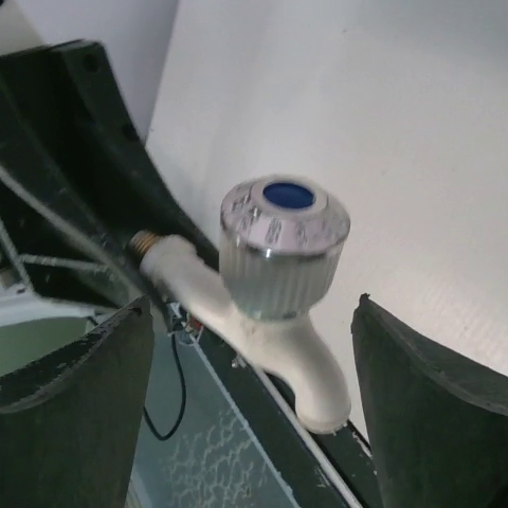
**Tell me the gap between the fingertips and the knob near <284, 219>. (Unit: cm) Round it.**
Approximately 4 centimeters.

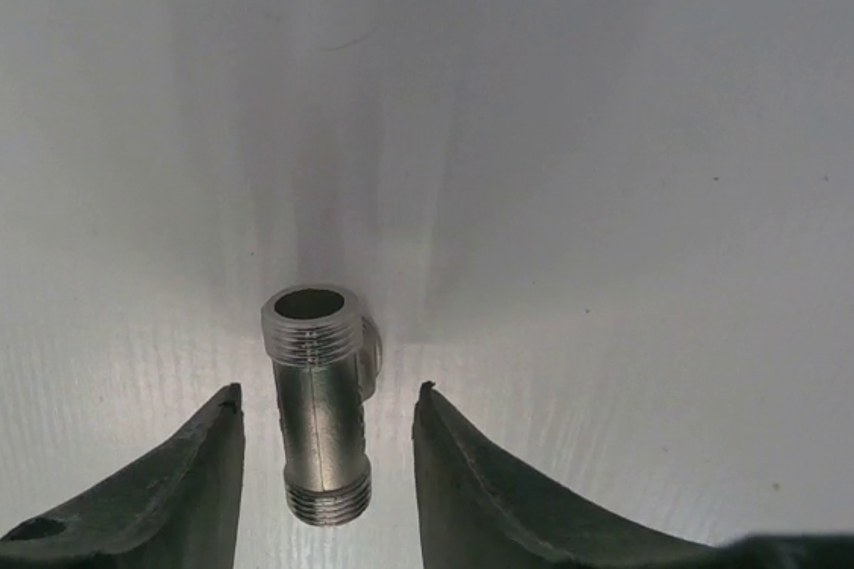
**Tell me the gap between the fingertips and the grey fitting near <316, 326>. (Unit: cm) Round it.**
Approximately 3 centimeters.

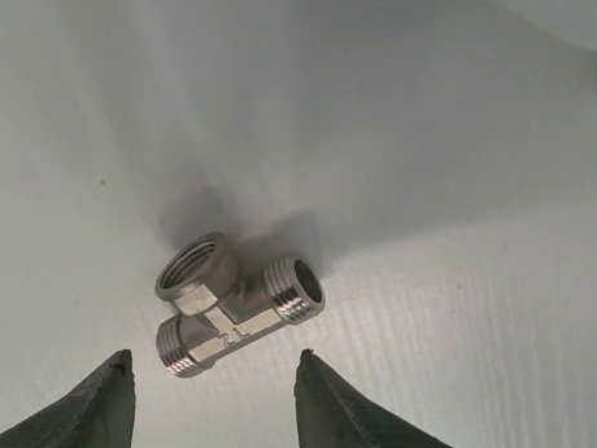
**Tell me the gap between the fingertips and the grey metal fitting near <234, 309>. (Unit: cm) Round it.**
Approximately 2 centimeters.

